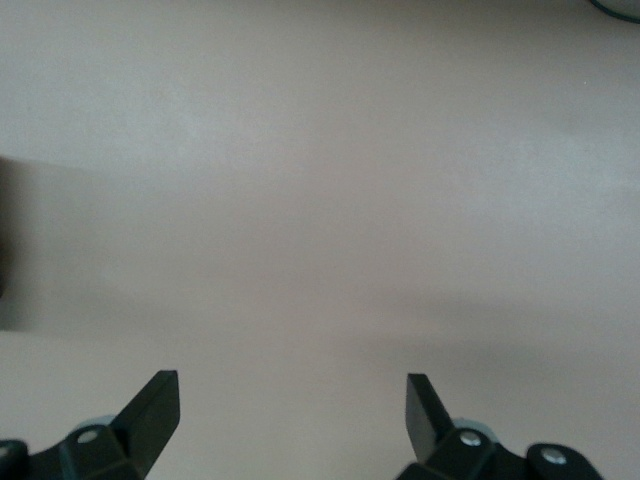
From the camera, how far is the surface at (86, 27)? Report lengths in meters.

Maybe 0.524 m.

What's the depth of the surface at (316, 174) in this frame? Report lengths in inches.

Close to 21.4 in.

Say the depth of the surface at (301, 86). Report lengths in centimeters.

Around 53.0 cm.

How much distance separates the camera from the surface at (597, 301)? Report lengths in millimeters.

Roughly 559 mm.

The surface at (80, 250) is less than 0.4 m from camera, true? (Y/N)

N

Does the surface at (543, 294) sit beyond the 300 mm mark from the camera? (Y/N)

Y

